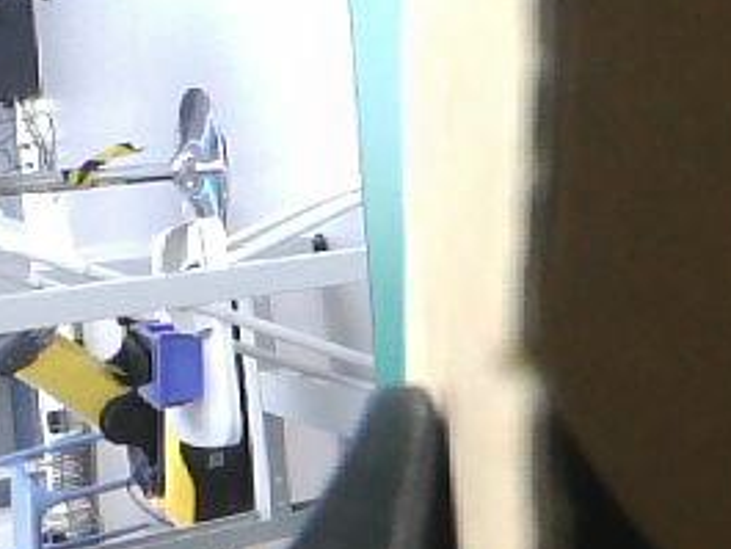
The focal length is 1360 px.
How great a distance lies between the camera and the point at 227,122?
12.679 feet

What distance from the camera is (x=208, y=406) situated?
2.59 metres

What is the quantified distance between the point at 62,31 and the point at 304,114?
2298mm

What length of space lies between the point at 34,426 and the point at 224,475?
201.6cm

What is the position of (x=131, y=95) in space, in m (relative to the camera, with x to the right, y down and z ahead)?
(-0.803, -0.617, 4.693)

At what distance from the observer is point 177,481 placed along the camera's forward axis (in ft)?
10.78

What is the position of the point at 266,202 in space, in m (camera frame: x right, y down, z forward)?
(-0.265, -0.193, 3.660)

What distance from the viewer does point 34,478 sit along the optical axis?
4838 millimetres

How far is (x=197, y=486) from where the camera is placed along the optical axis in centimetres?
318.6

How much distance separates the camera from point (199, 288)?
1.98 m

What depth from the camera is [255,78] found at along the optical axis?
3633 mm

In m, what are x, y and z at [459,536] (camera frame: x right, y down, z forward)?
(0.007, 0.020, 0.105)

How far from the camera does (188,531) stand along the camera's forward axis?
3082mm

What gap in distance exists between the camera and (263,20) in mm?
3542

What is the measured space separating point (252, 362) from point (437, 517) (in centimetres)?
281.2
